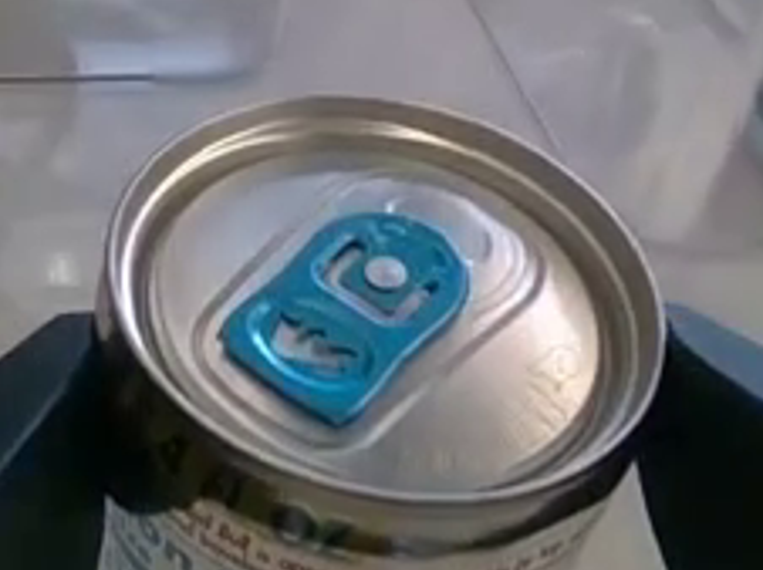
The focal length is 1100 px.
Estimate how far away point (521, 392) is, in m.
0.09
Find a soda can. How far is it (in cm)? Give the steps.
Location: (383, 352)
Edges: (111, 430), (628, 449)
Apparent span = √((628 - 111)² + (449 - 430)²) = 517 px
Physical span ≈ 4.1 cm
Distance from the camera = focal length × physical span / apparent span = 1100 × 4.1 / 517 = 8.7 cm
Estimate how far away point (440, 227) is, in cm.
10.2
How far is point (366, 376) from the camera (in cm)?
8.8
